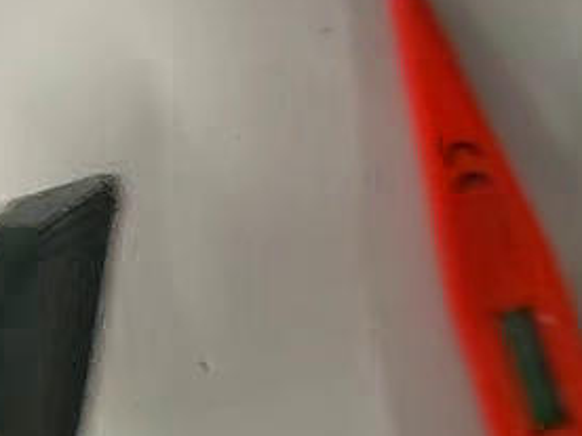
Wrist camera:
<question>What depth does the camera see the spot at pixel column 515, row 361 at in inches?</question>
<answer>Approximately 4.6 in.</answer>
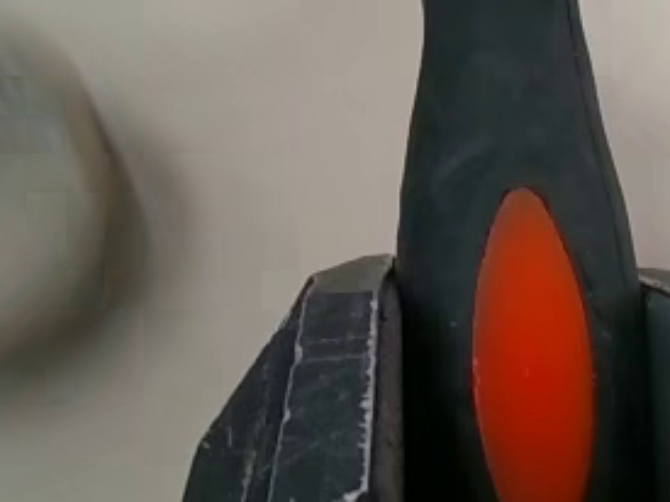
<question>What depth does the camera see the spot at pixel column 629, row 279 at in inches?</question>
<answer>Approximately 3.3 in.</answer>
